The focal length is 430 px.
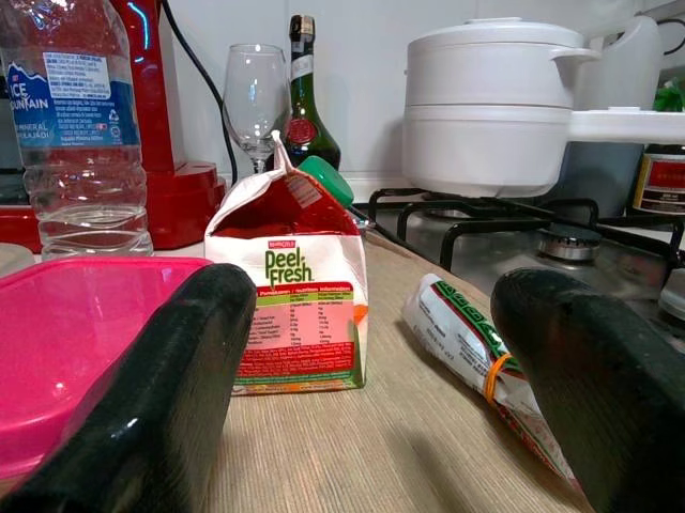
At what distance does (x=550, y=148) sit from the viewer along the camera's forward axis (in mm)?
446

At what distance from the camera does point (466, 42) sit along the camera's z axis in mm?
426

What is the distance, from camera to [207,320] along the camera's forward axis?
72mm

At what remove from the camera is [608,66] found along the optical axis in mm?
499

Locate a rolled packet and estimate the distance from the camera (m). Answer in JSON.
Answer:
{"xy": [471, 346], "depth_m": 0.180}

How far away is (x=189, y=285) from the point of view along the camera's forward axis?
0.082m

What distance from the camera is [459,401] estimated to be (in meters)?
0.181

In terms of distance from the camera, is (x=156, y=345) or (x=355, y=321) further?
(x=355, y=321)

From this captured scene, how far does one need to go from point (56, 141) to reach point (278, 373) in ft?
0.571

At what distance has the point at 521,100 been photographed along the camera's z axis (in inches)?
16.68

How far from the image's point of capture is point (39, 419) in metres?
0.088

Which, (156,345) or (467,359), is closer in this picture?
(156,345)

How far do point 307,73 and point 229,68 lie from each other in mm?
94

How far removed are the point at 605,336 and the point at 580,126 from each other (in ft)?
1.564

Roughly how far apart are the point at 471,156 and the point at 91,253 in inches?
13.88

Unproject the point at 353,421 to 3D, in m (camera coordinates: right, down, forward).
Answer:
(0.005, 0.067, 0.169)

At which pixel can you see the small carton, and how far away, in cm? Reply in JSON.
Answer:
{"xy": [291, 306], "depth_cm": 17.0}

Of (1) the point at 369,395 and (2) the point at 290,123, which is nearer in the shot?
(1) the point at 369,395

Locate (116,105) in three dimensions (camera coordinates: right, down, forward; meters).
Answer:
(-0.127, -0.082, 0.243)
